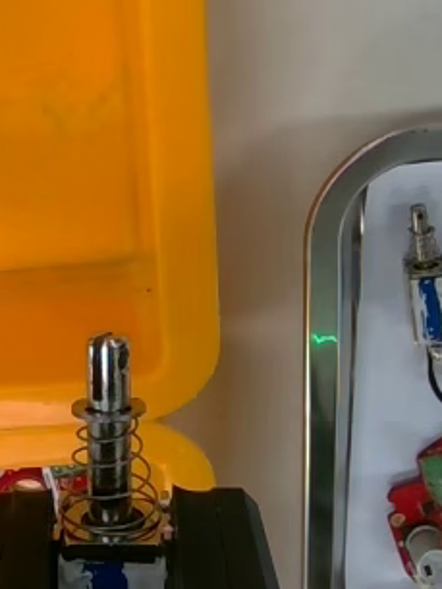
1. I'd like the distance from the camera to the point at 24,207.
It's 26.5 centimetres away.
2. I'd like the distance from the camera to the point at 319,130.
It's 26.9 centimetres away.
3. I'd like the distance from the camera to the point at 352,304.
It's 29.7 centimetres away.
